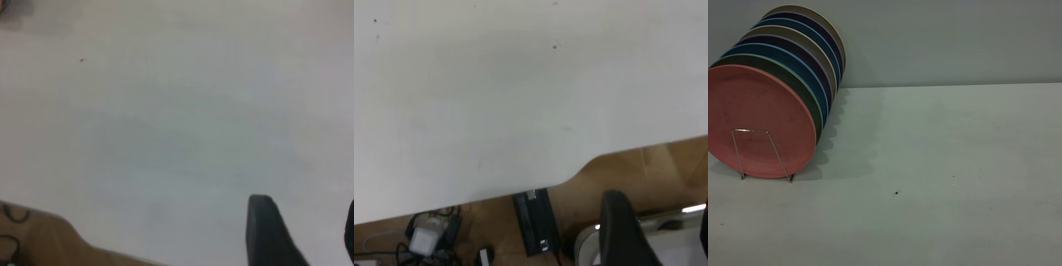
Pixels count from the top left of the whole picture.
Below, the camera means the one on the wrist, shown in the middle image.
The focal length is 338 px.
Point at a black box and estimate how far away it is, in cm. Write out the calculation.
Pixel: (533, 222)
Endpoints: (520, 229), (555, 220)
Apparent size = sqrt((555 - 520)**2 + (229 - 220)**2) = 36 px
Actual size ~ 13.7 cm
Depth = focal length * actual size / apparent size = 338 * 13.7 / 36 = 128.6 cm
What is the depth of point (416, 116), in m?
0.392
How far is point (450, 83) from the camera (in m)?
0.397
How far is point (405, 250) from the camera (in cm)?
127.0
